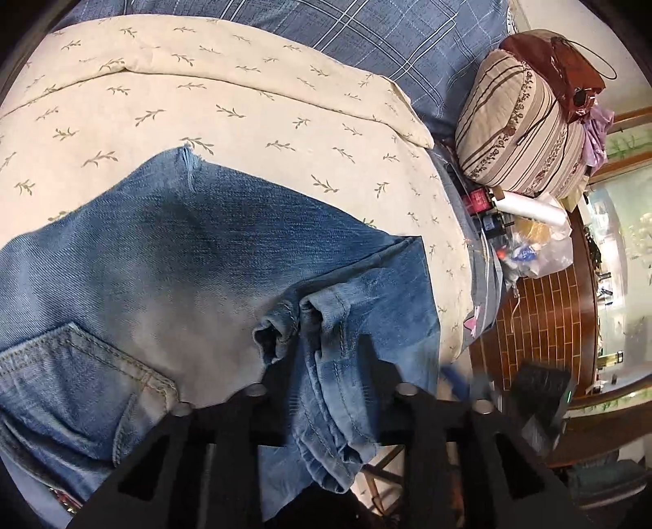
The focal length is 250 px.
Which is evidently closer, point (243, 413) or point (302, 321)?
point (243, 413)

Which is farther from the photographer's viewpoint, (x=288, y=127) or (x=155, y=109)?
(x=288, y=127)

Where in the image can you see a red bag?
[558, 61]

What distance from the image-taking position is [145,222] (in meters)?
0.10

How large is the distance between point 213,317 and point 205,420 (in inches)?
2.68

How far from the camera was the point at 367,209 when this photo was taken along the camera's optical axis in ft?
0.69

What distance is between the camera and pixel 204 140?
0.13 m

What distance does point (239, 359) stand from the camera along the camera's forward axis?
125 mm

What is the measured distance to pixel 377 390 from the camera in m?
0.08

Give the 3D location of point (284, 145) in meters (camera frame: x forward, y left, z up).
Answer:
(0.169, 0.032, 0.095)

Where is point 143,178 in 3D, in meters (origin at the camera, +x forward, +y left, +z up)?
(0.096, 0.093, 0.048)

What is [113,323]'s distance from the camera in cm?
8.8

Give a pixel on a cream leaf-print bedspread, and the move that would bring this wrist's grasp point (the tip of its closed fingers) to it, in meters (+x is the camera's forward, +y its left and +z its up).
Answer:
[244, 106], offset (0.025, 0.063, 0.163)

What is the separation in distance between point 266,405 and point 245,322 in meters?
0.07

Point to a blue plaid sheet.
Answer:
(387, 36)

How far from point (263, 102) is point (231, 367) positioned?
197 millimetres

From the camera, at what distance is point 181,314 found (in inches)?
4.37

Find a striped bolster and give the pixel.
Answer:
[518, 121]

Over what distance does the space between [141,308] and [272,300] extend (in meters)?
0.07

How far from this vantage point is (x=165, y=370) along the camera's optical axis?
0.10 metres
